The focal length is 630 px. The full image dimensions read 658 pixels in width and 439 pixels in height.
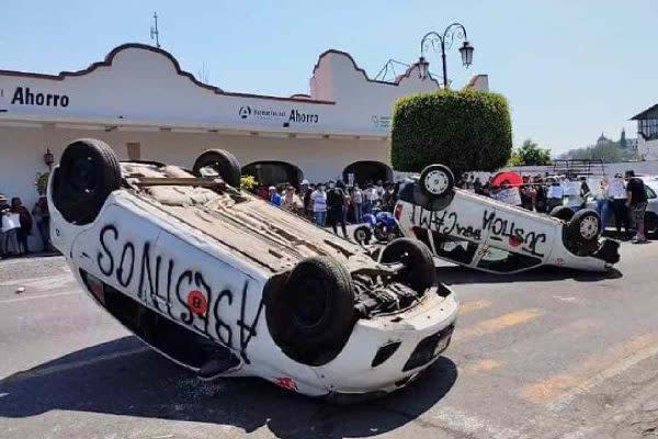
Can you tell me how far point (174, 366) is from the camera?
5.47 meters

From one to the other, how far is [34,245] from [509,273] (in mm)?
11760

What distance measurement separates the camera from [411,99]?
21.8 meters

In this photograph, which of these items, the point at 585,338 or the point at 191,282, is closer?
the point at 191,282

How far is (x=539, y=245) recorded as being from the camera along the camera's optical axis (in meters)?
9.49

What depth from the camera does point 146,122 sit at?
18391 millimetres

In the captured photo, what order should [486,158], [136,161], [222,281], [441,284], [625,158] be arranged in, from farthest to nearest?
[625,158]
[486,158]
[136,161]
[441,284]
[222,281]

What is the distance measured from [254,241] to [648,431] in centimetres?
298

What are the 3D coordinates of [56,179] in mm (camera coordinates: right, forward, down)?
(-2290, 5332, -336)

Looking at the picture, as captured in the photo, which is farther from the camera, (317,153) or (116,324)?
(317,153)

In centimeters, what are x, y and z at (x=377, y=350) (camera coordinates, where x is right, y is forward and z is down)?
(31, 409, 84)

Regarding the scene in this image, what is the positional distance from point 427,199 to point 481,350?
4.29 meters

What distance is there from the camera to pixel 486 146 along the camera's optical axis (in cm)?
2133

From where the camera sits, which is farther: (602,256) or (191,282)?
(602,256)

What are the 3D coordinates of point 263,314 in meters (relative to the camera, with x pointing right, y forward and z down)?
(-0.44, 4.27, 0.64)

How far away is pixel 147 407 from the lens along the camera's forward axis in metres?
4.54

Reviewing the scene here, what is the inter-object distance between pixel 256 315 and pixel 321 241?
1.39m

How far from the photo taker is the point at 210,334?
456 centimetres

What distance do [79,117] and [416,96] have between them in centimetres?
1087

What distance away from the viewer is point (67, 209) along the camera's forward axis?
5.19 meters

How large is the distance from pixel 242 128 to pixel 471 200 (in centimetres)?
1224

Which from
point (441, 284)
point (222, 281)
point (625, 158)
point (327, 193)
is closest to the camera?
point (222, 281)

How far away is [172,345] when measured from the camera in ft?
17.0
